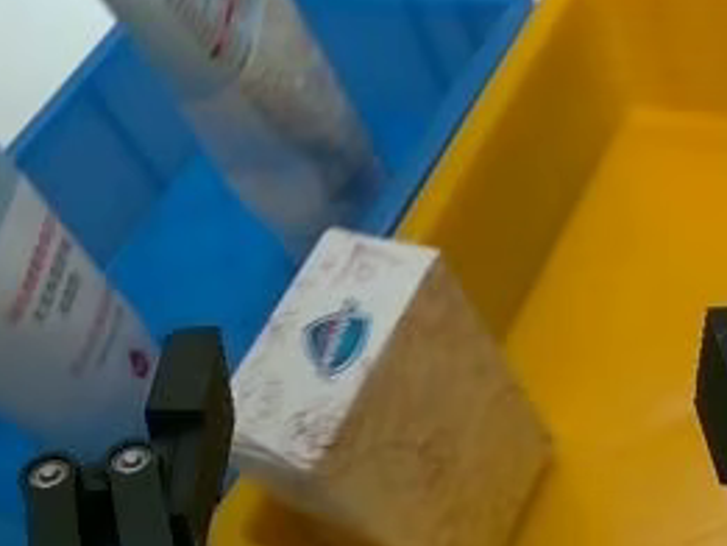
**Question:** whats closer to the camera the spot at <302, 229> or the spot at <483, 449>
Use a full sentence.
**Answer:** Of the spot at <302, 229> and the spot at <483, 449>, the camera is closer to the spot at <483, 449>.

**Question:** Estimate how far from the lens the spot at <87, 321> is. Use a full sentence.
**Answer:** Relative to the camera, the spot at <87, 321> sits at a depth of 32.9 cm.

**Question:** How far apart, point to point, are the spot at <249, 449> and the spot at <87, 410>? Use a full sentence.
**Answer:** The distance separating the spot at <249, 449> and the spot at <87, 410> is roughly 11.0 cm.

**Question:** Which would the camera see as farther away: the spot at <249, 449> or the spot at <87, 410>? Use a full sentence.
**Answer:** Between the spot at <249, 449> and the spot at <87, 410>, the more distant from the lens is the spot at <87, 410>.

